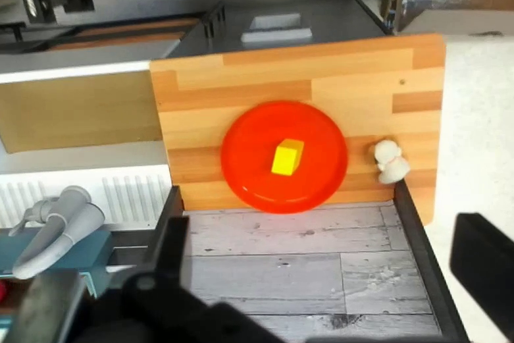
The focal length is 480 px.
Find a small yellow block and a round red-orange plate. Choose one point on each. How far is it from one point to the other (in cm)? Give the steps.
Small yellow block: at (290, 149), depth: about 67.3 cm
Round red-orange plate: at (282, 120), depth: about 69.1 cm
Difference across the image: about 4.5 cm
Depth difference = 69.1 - 67.3 = 1.8 cm
Total distance = sqrt(difference across the image^2 + depth difference^2) = sqrt(4.5^2 + 1.8^2) = 4.8 cm
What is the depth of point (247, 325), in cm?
9.2
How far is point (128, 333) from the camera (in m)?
0.11
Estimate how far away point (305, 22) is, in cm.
83.9
